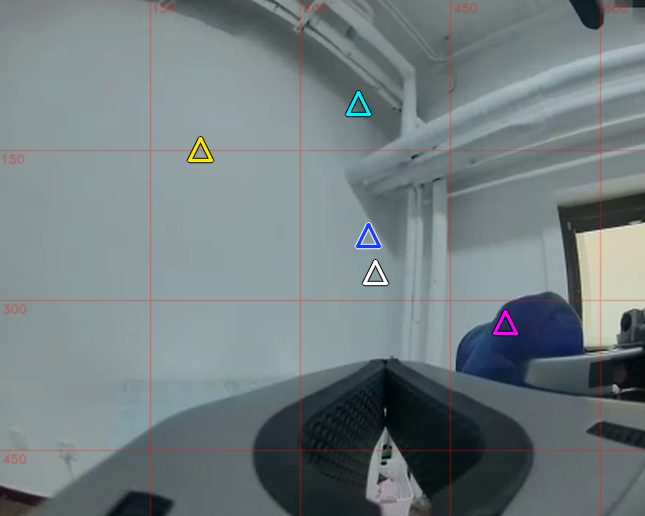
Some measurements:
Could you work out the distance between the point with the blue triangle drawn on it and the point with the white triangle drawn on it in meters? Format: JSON {"estimate_m": 0.26}
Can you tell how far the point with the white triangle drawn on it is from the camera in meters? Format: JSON {"estimate_m": 1.58}
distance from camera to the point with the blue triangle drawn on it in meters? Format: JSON {"estimate_m": 1.58}
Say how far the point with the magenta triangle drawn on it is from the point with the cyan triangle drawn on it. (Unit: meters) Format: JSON {"estimate_m": 2.02}
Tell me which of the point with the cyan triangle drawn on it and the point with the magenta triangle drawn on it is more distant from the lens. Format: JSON {"estimate": "point with the cyan triangle drawn on it"}
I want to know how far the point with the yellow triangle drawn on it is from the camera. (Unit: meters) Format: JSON {"estimate_m": 1.04}
